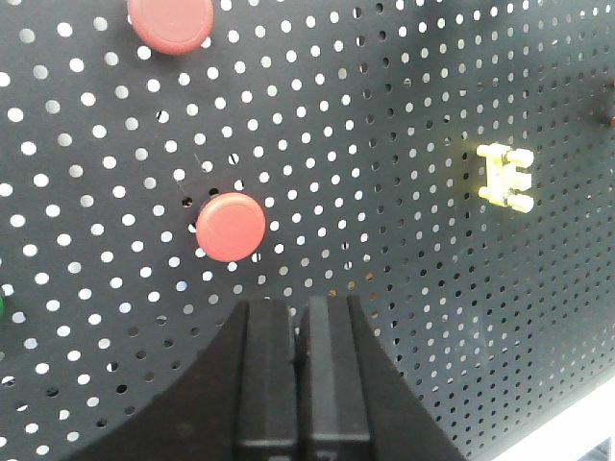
What's the distance from my viewpoint to point column 116, row 171?
Options: 0.994 m | 0.239 m | 2.028 m | 0.487 m
Answer:
0.239 m
What's the distance from my viewpoint to point column 157, row 109?
Options: 0.420 m | 1.290 m | 0.736 m | 0.240 m
Answer:
0.240 m
What's the distance from my viewpoint to point column 233, row 35?
Options: 0.156 m | 0.246 m
Answer:
0.246 m
What's the distance from my viewpoint to point column 299, row 122?
Options: 0.401 m | 0.279 m | 0.578 m
Answer:
0.279 m
